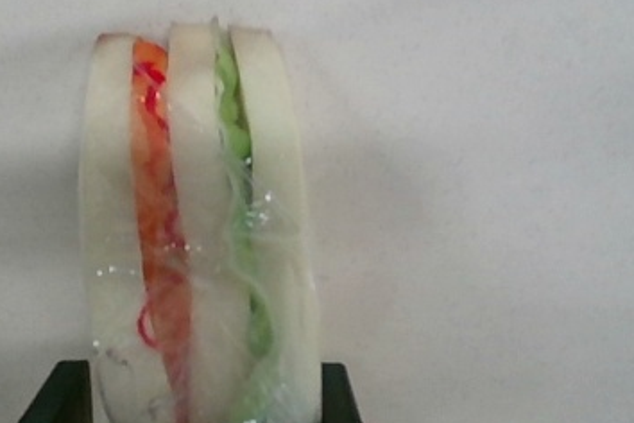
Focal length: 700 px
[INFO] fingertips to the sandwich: 0.04 metres
